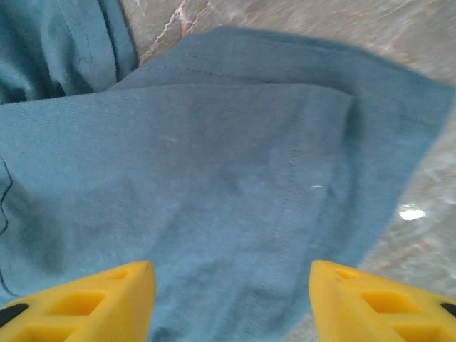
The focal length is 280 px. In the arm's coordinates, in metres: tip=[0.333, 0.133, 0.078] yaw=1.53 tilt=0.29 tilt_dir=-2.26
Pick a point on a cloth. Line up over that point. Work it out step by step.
Cloth: pixel (254, 154)
Spot straight below the gripper: (258, 201)
Offset right in the picture ≈ -0.003 m
Offset up in the picture ≈ 0.027 m
Picture right, in the arm's axes = (cos(yaw), sin(yaw)) = (cos(1.53), sin(1.53)) = (0.041, 0.999)
Picture up, in the arm's axes = (-sin(yaw), cos(yaw)) = (-0.999, 0.041)
Move = offset right × picture right + offset up × picture up = -0.003 × (0.041, 0.999) + 0.027 × (-0.999, 0.041) = (-0.027, -0.002) m
Goal = tip + move = (0.333, 0.133) + (-0.027, -0.002) = (0.306, 0.131) m
Length of the move = √((-0.027)² + (-0.002)²) = 0.027 m
Lined up before the move (within 0.02 m)? 0.027 ≥ 0.02, so no
